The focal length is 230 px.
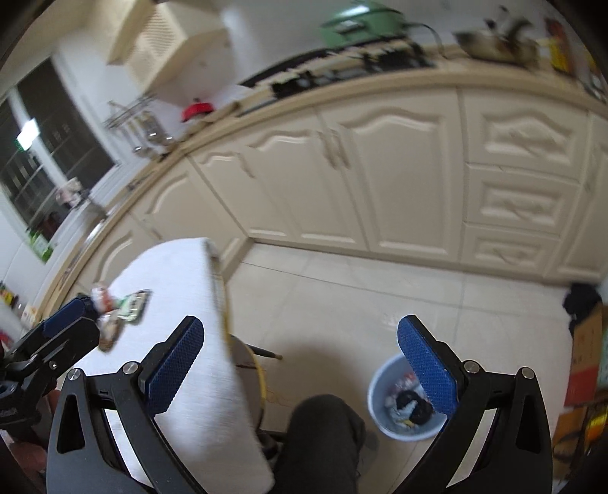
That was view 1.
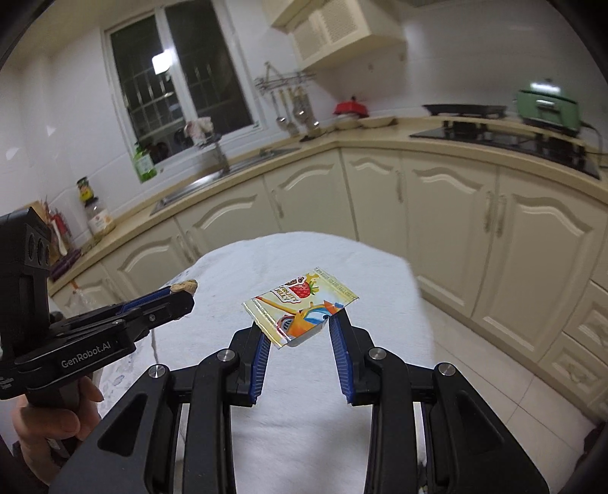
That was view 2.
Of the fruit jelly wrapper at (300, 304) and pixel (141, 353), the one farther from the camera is pixel (141, 353).
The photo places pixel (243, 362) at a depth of 78 mm.
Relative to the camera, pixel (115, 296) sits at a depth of 855 mm.
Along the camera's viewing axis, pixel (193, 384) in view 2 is 63 mm out.
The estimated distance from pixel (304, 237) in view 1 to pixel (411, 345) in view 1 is 1094 mm.
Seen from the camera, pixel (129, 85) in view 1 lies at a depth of 1022 mm.
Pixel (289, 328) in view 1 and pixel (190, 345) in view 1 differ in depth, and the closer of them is pixel (190, 345) in view 1.
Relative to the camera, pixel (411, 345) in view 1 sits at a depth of 90 mm.
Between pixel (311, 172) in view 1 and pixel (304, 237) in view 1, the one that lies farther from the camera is pixel (304, 237) in view 1.
